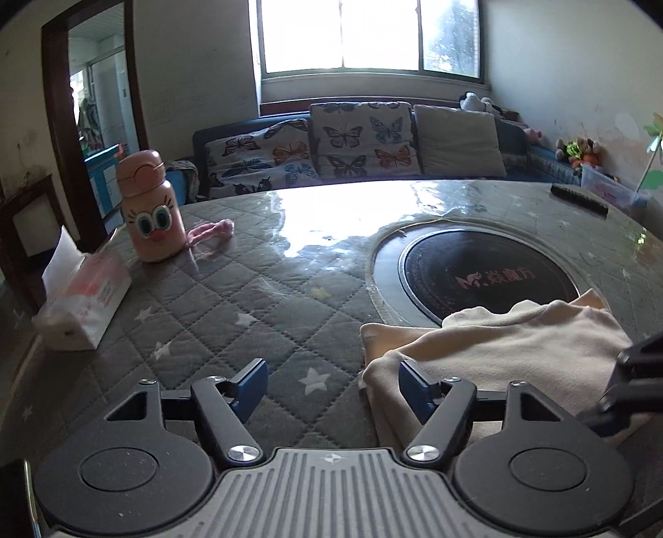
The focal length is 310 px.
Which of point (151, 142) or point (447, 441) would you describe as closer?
point (447, 441)

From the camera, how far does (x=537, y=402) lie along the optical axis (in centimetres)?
7.1

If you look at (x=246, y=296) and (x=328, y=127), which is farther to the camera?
(x=328, y=127)

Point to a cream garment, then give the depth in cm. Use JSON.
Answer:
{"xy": [509, 347], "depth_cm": 20.7}

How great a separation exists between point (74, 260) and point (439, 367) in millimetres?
402

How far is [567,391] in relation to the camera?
0.528 feet

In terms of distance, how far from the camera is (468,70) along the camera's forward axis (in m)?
2.19

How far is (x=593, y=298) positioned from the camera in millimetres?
253

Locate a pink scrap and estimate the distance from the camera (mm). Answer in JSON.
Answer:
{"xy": [211, 230], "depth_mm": 398}

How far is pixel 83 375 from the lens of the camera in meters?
0.22

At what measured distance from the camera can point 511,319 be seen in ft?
0.78

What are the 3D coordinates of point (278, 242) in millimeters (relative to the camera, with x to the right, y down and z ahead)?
(-74, -60, 402)

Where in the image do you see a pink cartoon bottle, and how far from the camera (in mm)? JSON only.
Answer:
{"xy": [151, 207], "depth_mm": 335}

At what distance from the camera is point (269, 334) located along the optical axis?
26.7 cm

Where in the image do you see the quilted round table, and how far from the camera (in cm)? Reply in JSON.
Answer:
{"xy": [249, 299], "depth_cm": 30.7}

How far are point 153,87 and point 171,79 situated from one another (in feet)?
0.45

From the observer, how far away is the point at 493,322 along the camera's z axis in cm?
23.2

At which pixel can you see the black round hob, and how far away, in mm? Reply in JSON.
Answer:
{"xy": [489, 278], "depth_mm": 321}

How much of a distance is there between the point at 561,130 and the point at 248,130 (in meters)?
2.18

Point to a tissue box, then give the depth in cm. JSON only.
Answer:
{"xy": [82, 299], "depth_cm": 23.3}

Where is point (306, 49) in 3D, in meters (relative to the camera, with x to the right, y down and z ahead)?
(-0.235, -2.036, 2.018)

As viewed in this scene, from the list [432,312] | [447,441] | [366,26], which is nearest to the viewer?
[447,441]

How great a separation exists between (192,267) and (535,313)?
0.39 m
